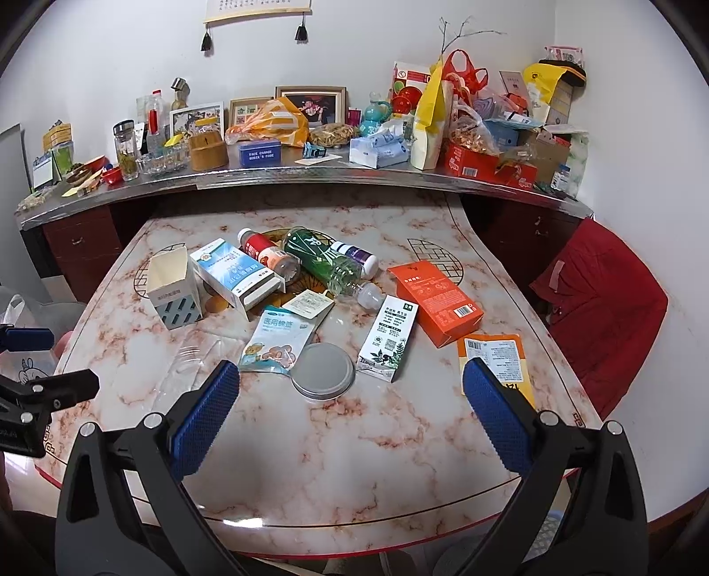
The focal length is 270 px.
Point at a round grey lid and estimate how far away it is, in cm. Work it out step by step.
Location: (324, 371)
Edges: (298, 357), (349, 388)
Apparent span = √((349 − 298)² + (388 − 357)²) = 60 px
Physical span ≈ 8.0 cm
Distance from the camera = focal length × physical span ÷ apparent span = 270 × 8.0 ÷ 60 = 36.0 cm
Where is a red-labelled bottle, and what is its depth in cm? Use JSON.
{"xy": [266, 255], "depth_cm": 47.5}
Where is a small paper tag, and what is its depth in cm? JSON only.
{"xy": [308, 304], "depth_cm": 42.8}
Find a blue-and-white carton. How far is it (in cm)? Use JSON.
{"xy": [239, 277], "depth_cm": 43.0}
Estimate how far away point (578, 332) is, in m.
0.68
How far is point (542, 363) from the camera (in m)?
0.37
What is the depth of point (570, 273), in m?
0.73
